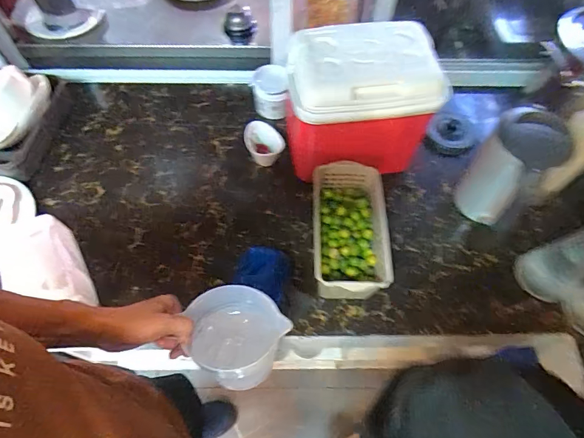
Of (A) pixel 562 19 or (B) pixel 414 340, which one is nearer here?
(B) pixel 414 340

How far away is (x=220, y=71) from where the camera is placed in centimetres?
111.3

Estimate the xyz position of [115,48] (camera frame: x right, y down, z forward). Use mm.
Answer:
(-492, -475, 1071)

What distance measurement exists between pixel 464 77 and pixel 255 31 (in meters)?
0.613

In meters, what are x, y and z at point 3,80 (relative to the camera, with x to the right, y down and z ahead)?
(-0.665, -0.319, 0.890)

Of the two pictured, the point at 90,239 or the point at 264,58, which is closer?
the point at 90,239

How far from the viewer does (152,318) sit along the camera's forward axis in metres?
0.465

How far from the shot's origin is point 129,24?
3.833ft

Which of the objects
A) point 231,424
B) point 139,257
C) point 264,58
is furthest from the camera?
point 231,424

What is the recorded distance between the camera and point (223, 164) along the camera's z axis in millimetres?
940

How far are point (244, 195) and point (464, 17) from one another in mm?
1169

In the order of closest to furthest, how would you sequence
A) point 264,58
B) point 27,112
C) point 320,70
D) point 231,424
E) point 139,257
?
point 320,70 < point 139,257 < point 27,112 < point 264,58 < point 231,424

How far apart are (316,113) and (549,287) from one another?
0.583m

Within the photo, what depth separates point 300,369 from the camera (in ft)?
4.572

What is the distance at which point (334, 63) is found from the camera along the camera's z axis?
73.1 cm

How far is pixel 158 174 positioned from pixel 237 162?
191 mm

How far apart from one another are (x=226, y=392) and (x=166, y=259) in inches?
29.73

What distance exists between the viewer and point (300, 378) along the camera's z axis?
1398 mm

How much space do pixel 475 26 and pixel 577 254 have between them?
3.641 feet

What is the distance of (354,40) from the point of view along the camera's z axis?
747mm

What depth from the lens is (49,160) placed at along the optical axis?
3.003ft

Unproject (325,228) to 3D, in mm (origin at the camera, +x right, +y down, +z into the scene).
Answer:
(68, 19, 788)
